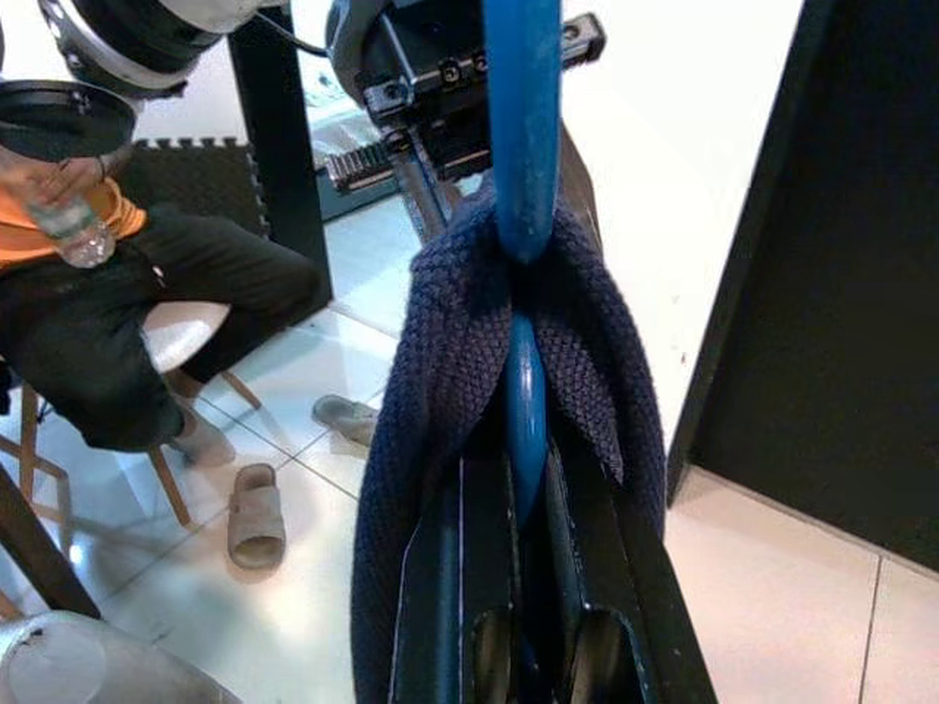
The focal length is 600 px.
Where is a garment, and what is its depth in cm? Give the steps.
Pixel: (69, 321)
Endpoints: (42, 395), (231, 223)
Size in the image = √((231 - 42)² + (395 - 223)²) = 256 px
Physical size ≈ 41.3 cm
Distance from the camera = focal length × physical size / size in the image = 600 × 41.3 / 256 = 96.8 cm
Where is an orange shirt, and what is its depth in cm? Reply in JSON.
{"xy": [24, 242], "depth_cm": 84.0}
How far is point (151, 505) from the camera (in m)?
1.17
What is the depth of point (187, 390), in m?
1.17
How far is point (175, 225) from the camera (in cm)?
103.7
